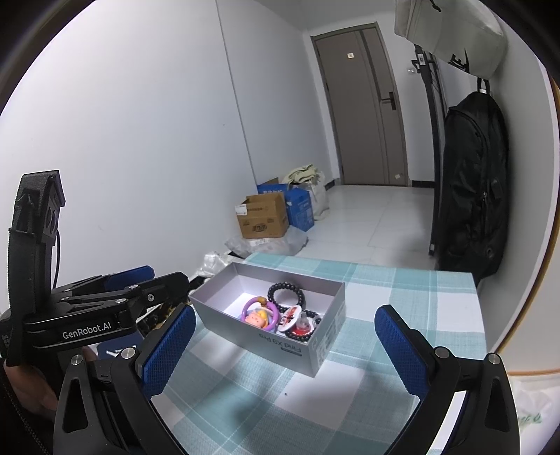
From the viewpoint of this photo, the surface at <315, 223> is 165.4 centimetres away.
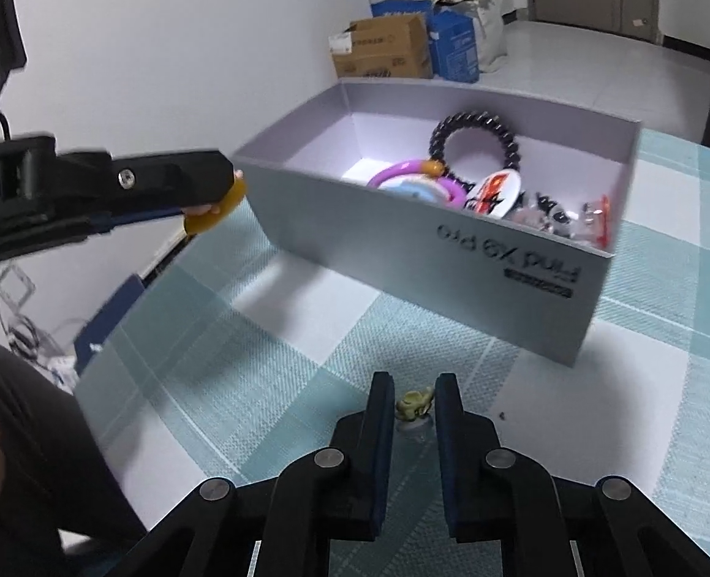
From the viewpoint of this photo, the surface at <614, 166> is 14.2 centimetres away.
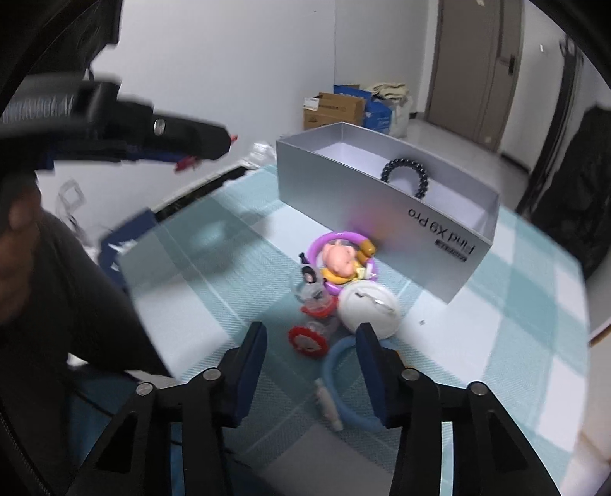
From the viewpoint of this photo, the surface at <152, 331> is 13.2 centimetres away.
